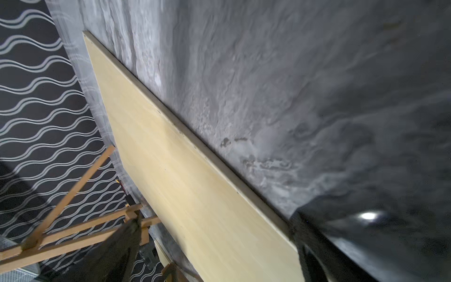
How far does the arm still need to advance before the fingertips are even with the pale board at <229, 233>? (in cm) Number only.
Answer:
3.0
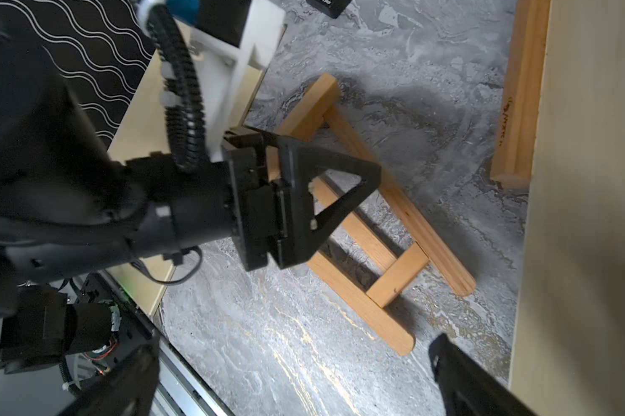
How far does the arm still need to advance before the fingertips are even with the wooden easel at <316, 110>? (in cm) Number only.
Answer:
24.9
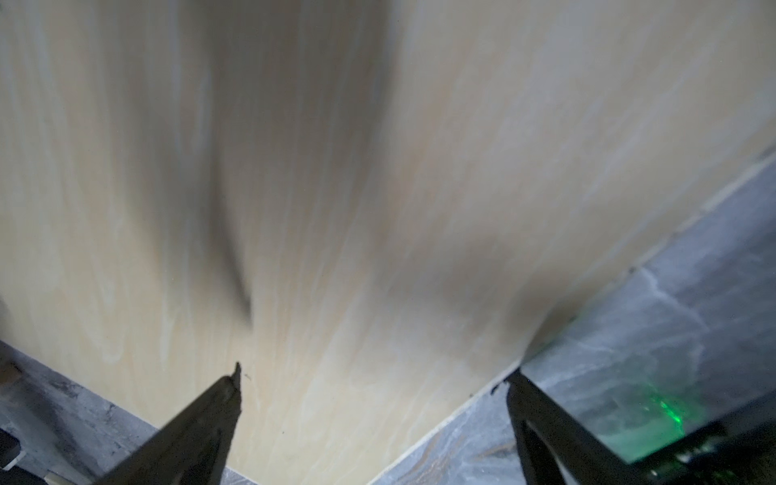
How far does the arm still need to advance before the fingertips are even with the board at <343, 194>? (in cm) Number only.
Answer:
1.8
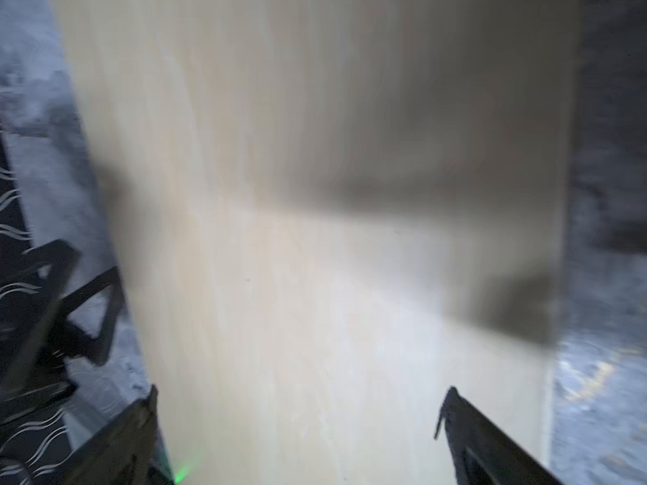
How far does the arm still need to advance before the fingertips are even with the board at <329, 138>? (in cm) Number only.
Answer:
8.2
